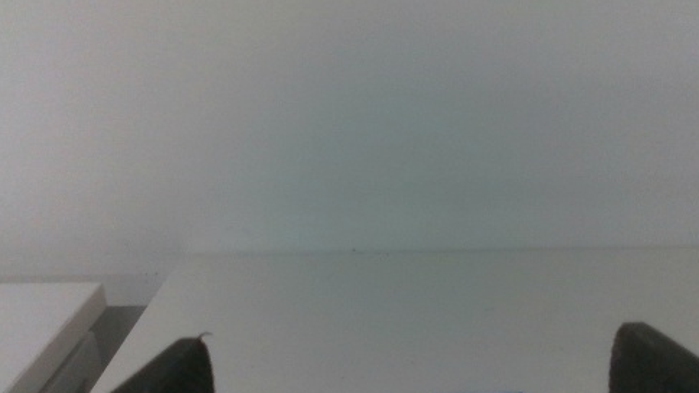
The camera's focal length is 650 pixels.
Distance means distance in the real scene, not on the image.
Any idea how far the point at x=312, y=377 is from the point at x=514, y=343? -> 16 cm
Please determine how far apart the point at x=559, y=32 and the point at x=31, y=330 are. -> 51 cm
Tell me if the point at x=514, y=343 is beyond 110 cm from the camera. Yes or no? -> no
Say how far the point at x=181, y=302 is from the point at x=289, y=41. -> 25 cm
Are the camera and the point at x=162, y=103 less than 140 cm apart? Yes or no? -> yes
